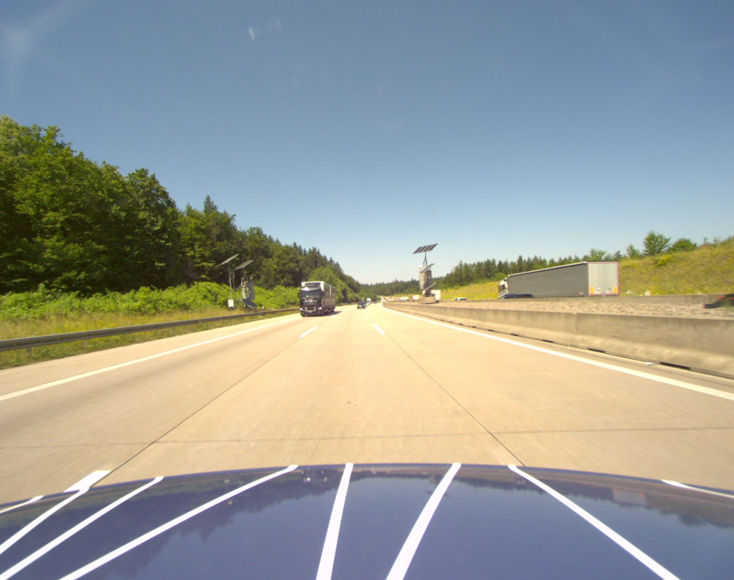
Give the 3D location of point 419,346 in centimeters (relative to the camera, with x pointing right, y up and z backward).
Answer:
(179, -201, -1110)

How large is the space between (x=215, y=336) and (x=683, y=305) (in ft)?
60.8

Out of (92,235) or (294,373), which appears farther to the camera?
(92,235)

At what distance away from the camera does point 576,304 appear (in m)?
14.4

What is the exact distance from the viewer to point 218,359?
372 inches

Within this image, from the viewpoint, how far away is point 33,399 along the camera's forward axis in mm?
5546

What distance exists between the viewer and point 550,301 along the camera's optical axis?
16272mm

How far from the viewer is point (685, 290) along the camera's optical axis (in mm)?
30913

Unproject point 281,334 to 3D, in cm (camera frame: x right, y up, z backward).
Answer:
(-454, -237, -1626)

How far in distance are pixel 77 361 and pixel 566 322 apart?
15395mm

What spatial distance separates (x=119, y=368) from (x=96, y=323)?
760 centimetres

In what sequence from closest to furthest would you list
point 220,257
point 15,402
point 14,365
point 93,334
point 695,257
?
point 15,402, point 14,365, point 93,334, point 695,257, point 220,257

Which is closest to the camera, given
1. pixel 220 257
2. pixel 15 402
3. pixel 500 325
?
pixel 15 402

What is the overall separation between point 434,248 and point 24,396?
32437 mm

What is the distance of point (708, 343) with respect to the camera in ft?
20.3

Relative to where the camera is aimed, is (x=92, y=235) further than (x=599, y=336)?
Yes

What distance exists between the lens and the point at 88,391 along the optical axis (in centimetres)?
603

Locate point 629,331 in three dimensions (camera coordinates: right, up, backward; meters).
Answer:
(6.19, -1.02, -7.85)

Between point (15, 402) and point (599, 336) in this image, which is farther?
point (599, 336)

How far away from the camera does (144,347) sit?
499 inches

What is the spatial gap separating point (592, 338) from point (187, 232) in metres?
76.0

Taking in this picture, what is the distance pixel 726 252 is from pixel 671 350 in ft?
123

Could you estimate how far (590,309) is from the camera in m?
12.0
